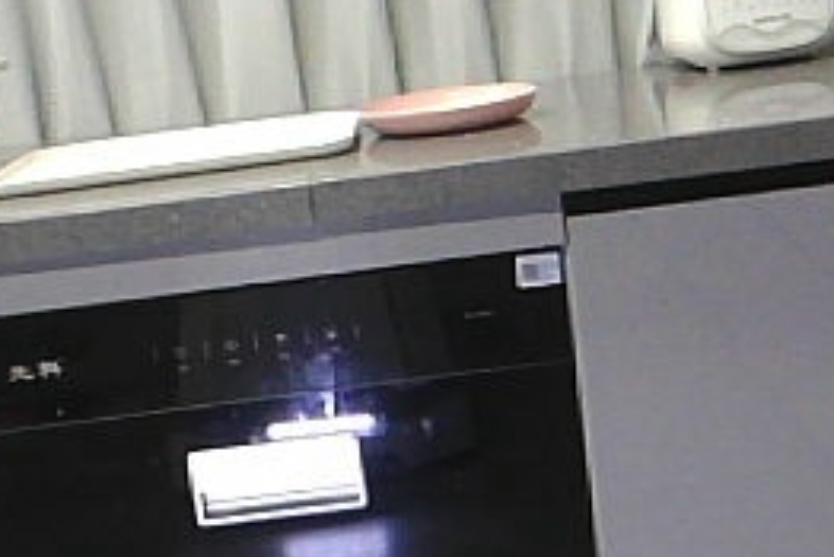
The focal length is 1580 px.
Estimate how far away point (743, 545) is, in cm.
154.1
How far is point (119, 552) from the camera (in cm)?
152.9
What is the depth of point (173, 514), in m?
1.521
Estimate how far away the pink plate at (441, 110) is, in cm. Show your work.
Real size ≈ 17.7 cm
Opposite edges: (364, 119), (531, 100)
Size in pixels = √((531 − 364)² + (119 − 100)²) = 168 px
Depth = focal length × real size ÷ size in pixels = 1580 × 17.7 ÷ 168 = 166.5 cm
